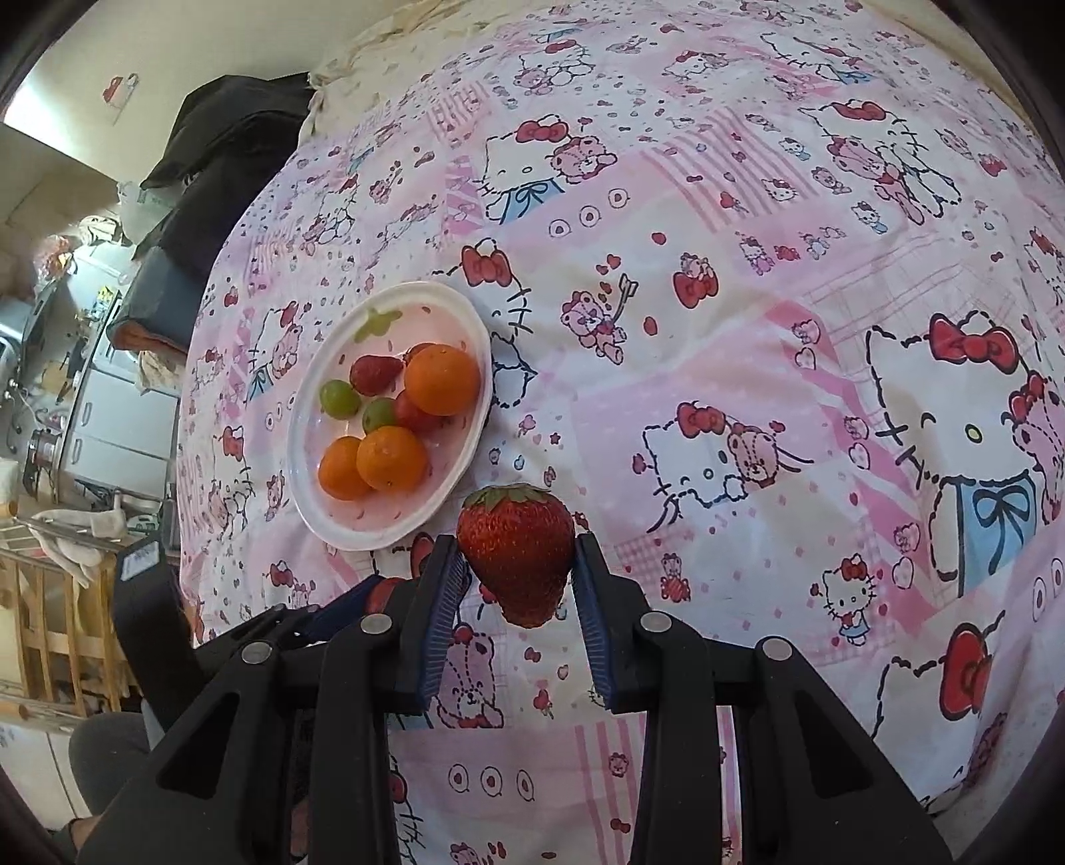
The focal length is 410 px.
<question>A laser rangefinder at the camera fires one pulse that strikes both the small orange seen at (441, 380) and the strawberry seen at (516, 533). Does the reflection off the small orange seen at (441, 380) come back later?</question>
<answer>Yes</answer>
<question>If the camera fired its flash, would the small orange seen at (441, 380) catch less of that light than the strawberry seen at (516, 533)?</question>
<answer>Yes</answer>
